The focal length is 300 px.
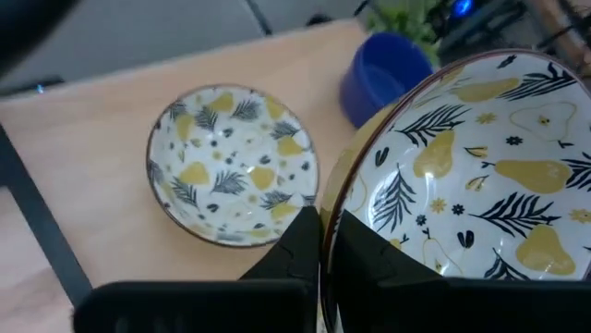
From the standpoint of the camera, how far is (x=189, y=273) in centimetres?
22.3

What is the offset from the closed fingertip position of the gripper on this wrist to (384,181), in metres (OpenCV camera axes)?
(0.027, -0.014, 0.019)

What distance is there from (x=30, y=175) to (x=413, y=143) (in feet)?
0.794

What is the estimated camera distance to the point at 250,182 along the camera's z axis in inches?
10.34

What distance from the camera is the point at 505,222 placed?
0.138 metres

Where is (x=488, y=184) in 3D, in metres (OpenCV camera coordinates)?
(0.089, 0.007, 0.138)

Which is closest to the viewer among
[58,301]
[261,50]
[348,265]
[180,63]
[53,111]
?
[348,265]

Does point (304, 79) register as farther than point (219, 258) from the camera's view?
Yes

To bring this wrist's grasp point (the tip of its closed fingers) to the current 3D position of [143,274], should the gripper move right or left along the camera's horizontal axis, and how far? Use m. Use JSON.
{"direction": "left", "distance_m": 0.119}

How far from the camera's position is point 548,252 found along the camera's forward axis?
132 mm

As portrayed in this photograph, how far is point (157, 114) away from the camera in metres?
0.255

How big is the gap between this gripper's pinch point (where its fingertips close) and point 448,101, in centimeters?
6.9

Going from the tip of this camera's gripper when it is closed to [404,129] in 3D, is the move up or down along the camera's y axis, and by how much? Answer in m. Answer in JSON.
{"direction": "up", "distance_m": 0.035}

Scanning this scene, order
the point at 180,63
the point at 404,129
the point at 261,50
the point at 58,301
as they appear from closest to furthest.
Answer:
the point at 404,129, the point at 58,301, the point at 180,63, the point at 261,50

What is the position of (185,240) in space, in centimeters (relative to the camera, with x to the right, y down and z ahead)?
(-8.6, 5.5, 22.9)

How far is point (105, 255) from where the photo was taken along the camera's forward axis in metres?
0.203

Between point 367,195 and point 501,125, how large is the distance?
66mm

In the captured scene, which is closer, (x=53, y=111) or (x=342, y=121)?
(x=53, y=111)

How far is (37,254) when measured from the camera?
18.8 centimetres

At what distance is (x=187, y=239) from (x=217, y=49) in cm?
19.3

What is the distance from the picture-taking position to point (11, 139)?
0.664 ft

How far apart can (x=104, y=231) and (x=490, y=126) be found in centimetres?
24.1

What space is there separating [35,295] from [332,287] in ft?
0.656

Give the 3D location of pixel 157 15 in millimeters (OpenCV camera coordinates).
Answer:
(-489, -536, 1033)

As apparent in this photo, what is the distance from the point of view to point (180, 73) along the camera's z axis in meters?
0.278

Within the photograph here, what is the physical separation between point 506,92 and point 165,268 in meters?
0.229

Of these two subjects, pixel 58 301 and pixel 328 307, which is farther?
pixel 58 301
